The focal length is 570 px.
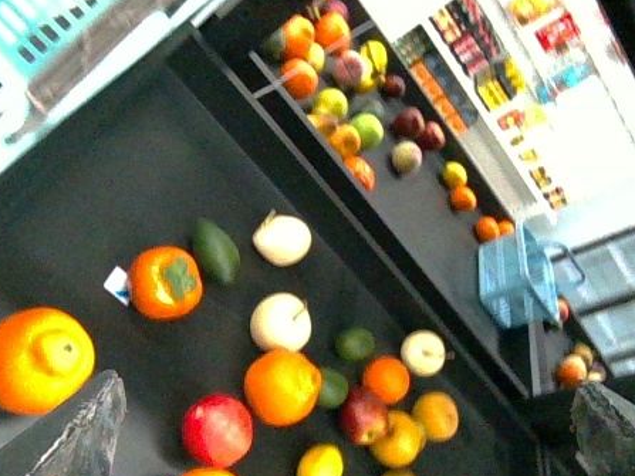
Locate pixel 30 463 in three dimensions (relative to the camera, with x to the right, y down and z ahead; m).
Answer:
(-0.037, 0.029, 0.070)

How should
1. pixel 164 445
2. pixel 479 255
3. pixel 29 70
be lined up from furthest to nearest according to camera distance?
pixel 479 255 > pixel 164 445 > pixel 29 70

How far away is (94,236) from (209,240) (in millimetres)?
152

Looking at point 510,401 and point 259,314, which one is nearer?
point 259,314

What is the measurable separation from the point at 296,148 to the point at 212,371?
0.429m

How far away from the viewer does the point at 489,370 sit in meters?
1.353

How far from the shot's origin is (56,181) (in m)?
0.644

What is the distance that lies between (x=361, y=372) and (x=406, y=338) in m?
0.176

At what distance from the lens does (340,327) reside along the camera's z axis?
982 mm

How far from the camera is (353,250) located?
3.493 ft

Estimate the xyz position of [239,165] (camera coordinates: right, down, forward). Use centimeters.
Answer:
(-13.0, -11.9, 94.8)

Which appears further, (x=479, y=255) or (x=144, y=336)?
(x=479, y=255)

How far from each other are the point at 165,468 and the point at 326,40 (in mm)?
1085

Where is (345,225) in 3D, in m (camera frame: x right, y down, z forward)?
(0.051, -0.022, 1.034)

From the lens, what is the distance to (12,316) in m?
0.489

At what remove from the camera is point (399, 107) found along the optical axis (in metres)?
1.734

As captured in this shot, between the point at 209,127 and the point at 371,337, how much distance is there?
1.442ft

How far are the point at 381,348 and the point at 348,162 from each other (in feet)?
1.305

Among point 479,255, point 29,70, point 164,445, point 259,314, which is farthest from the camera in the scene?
point 479,255

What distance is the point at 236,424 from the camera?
2.021 feet

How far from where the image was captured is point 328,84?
4.536 ft

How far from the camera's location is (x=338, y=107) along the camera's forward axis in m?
1.250

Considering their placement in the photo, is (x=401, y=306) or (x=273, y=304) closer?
(x=273, y=304)
